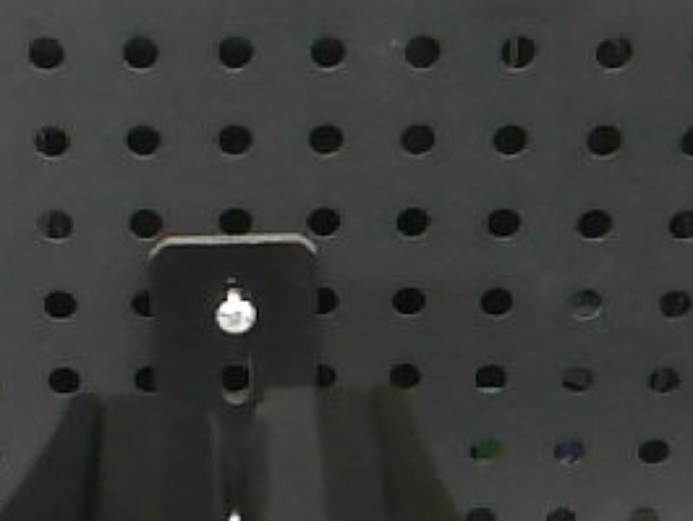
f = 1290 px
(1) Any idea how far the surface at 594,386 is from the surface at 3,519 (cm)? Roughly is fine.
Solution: ~17 cm
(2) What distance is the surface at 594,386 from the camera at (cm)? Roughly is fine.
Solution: ~25 cm
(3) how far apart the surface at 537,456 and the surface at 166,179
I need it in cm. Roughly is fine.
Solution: ~9 cm
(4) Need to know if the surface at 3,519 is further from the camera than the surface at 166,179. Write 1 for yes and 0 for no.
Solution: 0
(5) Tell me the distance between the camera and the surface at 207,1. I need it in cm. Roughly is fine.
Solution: ~21 cm
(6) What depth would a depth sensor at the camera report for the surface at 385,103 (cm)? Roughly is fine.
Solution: ~22 cm
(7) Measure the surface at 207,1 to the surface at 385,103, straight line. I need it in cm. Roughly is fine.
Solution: ~3 cm
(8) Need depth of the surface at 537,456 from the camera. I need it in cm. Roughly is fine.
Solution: ~25 cm
